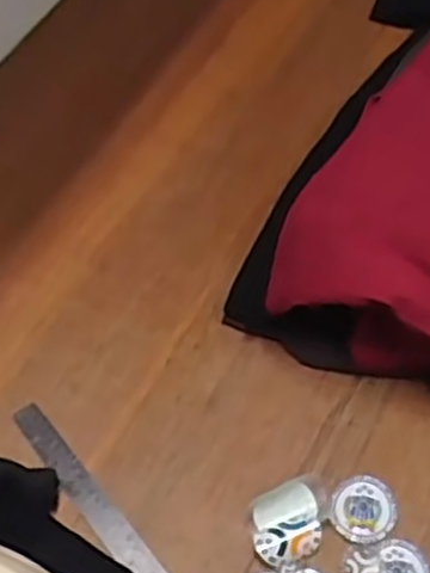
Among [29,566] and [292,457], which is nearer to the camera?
[29,566]

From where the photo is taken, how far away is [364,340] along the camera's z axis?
807mm

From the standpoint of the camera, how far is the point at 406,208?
0.861 meters

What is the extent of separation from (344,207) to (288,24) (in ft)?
1.387

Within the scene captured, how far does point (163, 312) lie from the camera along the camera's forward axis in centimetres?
92.2

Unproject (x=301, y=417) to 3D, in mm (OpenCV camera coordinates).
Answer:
(85, 129, 833)

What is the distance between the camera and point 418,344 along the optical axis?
78.0 centimetres

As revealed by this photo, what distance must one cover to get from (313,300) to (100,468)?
254 mm

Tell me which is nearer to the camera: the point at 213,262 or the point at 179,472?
the point at 179,472

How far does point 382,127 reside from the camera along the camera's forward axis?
0.973m

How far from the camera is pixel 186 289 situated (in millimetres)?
936

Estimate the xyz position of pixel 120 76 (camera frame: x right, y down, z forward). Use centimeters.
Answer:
(-12.0, -26.6, 113.6)

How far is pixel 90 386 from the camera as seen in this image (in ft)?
2.843

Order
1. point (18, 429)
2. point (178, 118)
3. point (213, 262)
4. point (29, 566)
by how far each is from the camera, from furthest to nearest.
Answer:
point (178, 118), point (213, 262), point (18, 429), point (29, 566)

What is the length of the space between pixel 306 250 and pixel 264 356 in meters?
0.120

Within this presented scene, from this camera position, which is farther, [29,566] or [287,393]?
[287,393]

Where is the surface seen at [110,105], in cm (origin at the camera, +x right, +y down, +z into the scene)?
(-12.9, -22.4, 110.5)

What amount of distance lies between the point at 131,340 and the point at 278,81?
0.446 meters

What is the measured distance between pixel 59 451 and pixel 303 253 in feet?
0.989

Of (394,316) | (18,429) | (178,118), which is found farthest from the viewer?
(178,118)

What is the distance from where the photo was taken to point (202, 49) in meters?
1.156

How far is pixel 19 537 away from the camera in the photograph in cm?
76.2

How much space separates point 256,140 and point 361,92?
0.152m
